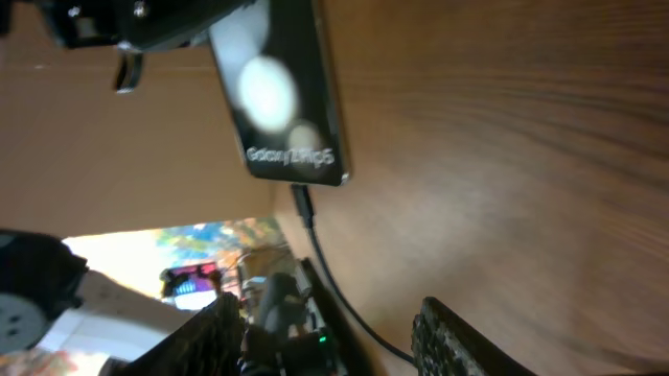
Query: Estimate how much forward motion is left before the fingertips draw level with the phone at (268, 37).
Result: approximately 8.7 cm
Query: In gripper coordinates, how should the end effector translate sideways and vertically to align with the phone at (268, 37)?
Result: left 2.8 cm, up 6.9 cm
